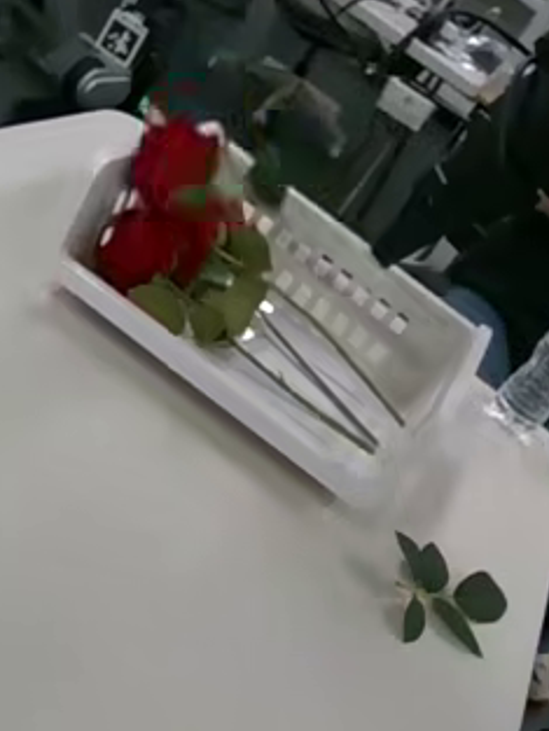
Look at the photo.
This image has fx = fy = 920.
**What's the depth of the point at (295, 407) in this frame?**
84.9 cm

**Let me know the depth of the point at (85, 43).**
234.2 cm

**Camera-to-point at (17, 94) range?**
246.4 cm

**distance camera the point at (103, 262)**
81.5 cm

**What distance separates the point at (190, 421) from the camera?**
76.7 cm

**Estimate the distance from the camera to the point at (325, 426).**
85.2 cm

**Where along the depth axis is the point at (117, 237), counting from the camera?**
80.9 cm

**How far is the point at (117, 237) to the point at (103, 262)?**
2.6 cm

